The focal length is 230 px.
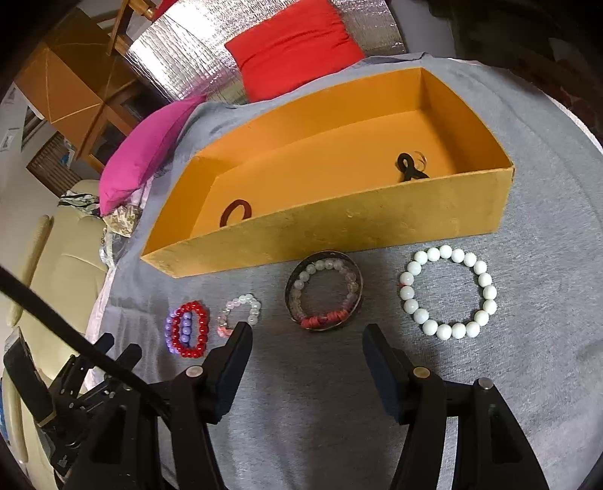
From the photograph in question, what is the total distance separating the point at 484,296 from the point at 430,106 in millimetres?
228

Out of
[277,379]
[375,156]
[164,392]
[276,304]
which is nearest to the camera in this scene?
[164,392]

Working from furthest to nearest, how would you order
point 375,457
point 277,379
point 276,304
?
point 276,304
point 277,379
point 375,457

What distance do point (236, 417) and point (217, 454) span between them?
0.171ft

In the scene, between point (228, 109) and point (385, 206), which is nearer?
point (385, 206)

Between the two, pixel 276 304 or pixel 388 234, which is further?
pixel 276 304

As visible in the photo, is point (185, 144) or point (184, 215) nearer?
point (184, 215)

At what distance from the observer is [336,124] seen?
0.855 ft

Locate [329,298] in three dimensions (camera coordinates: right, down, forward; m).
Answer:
(0.018, 0.024, 0.165)

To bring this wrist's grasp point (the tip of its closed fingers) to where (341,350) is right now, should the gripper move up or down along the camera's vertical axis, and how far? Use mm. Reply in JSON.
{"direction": "down", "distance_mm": 19}

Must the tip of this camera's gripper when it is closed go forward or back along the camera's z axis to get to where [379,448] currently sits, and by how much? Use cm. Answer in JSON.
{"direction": "back", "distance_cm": 2.6}

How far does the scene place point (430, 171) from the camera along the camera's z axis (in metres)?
0.168

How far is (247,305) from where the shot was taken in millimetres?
200

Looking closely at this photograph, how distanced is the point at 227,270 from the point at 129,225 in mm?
617

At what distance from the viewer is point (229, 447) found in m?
0.143

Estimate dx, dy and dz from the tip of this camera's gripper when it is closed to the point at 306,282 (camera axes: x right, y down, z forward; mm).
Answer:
(0, -23, 51)

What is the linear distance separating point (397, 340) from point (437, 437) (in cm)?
9.1

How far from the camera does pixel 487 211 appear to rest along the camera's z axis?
108 millimetres

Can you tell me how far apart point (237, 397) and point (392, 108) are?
0.350 meters

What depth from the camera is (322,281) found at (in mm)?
175

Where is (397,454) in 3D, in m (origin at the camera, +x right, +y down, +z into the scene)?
(0.056, 0.113, 0.096)

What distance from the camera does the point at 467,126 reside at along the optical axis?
0.124 meters

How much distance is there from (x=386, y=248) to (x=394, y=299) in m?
0.039

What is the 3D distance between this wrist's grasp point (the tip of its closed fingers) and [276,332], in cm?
5.2

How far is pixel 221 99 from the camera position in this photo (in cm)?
76.6

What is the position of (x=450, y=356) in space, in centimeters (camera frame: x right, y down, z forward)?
(8.7, 5.4, 11.1)

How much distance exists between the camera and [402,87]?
19.4 cm
